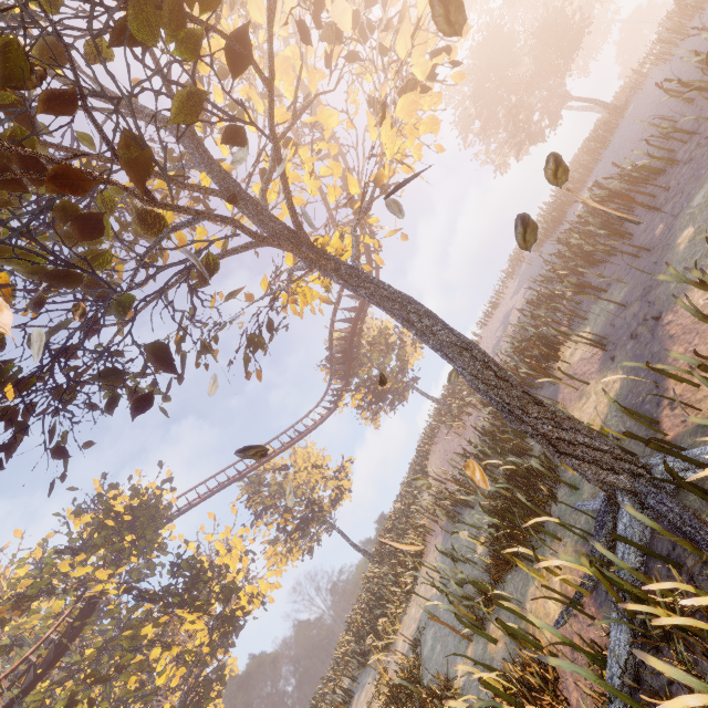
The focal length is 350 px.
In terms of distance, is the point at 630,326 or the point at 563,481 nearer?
the point at 563,481

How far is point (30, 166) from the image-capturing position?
2.70 meters

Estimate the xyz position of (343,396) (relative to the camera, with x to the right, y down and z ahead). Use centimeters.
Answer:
(-83, 336, 2791)

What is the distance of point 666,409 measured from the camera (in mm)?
5227

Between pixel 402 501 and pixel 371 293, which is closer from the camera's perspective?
pixel 371 293

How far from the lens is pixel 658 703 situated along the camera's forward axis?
303cm

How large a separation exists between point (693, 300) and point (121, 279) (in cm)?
1281

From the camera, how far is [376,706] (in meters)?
11.9

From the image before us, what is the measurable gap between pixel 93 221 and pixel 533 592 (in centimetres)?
842

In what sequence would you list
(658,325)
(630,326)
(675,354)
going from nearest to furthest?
1. (675,354)
2. (658,325)
3. (630,326)

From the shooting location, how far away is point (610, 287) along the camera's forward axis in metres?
9.85

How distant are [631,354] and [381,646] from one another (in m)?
17.3

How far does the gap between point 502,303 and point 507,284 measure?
14.6ft

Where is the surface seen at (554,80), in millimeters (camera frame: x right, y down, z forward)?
(16147, -22019, 28469)

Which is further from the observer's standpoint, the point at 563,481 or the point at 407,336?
the point at 407,336

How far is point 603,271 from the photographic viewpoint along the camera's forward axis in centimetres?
1102

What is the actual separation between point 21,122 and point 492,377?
5957 mm

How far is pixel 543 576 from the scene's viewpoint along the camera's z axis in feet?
20.4

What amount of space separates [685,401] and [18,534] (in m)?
47.2

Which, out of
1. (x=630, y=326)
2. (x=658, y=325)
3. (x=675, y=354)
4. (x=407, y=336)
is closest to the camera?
(x=675, y=354)

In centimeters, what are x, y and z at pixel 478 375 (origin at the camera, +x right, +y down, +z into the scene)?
(160, 28, 454)

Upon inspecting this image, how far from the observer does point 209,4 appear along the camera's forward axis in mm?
3164

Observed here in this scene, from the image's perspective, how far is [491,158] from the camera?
44250mm
